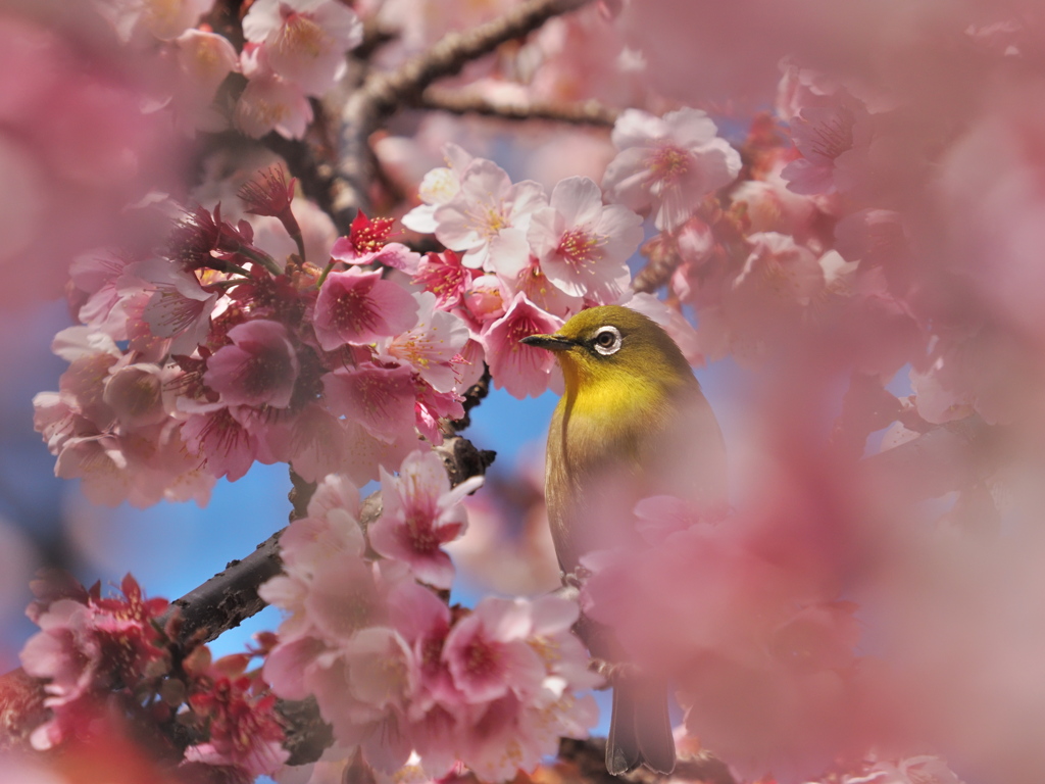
the small yellow bird depth from viewpoint: 20.2 cm
pixel 817,125 camera distance: 17.4 cm
distance camera to pixel 102,119: 14.4 cm
distance between the small yellow bird near 618,469 and pixel 688,149: 7.0 cm
measured depth of pixel 167,19: 20.4 cm
depth of pixel 688,149: 19.9 cm
distance pixel 817,125 to pixel 102,119: 12.3 cm
